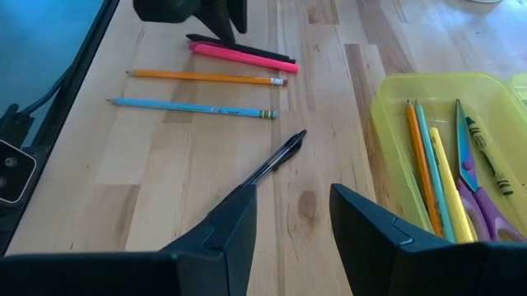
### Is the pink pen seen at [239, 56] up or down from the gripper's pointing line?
You'd move up.

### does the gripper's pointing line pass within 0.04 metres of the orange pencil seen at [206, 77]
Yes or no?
no

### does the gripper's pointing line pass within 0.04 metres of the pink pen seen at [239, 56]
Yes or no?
no

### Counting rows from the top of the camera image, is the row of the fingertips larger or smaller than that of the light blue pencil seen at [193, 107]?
The row number is larger for the fingertips.

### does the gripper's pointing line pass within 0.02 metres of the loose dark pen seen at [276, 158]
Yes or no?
no

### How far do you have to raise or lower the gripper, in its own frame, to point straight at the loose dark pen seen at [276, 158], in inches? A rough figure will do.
It's 2 inches down.

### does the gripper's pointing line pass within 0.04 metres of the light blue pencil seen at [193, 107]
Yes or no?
no

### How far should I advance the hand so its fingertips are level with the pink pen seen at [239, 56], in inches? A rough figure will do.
It's 10 inches.

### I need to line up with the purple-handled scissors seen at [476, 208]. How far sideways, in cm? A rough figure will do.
Should be 17 centimetres to the right.

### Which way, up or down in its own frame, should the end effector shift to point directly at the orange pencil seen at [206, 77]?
It's up in the gripper's frame.

